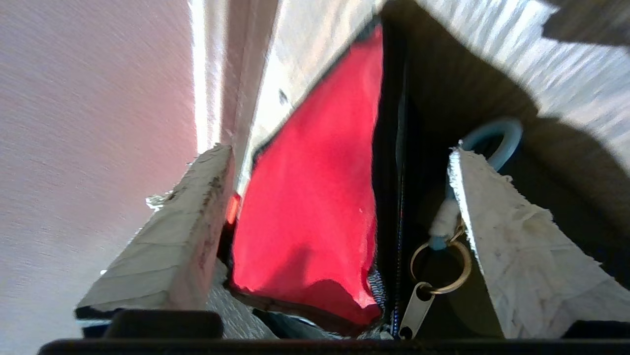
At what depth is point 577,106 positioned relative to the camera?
185 millimetres

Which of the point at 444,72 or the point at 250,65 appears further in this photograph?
the point at 250,65

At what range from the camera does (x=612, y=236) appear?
20.3 cm

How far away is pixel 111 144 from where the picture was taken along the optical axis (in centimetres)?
25.4

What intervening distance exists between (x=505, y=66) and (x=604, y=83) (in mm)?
49

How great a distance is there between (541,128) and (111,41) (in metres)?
0.271

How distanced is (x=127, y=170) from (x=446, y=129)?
0.937 ft

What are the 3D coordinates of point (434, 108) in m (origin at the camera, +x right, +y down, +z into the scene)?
(0.088, -0.053, 0.240)

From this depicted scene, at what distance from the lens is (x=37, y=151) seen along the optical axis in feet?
0.662

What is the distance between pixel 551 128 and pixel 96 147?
32.1cm

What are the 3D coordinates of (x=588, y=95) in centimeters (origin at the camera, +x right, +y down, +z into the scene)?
(15.2, -4.7, 17.8)

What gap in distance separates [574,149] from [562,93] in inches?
1.55

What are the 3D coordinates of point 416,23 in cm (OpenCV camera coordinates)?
(6.4, -10.2, 20.7)

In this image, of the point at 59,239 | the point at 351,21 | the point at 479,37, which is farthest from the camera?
the point at 59,239

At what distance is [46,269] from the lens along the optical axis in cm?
31.9

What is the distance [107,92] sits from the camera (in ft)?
0.694

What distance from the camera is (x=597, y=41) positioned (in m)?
0.160

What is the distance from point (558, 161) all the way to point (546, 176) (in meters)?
0.014

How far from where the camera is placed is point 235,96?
1.119 feet

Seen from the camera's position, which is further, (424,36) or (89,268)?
(89,268)

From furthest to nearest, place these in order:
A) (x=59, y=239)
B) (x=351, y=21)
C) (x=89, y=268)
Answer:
(x=89, y=268), (x=59, y=239), (x=351, y=21)

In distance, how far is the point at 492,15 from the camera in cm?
18.0
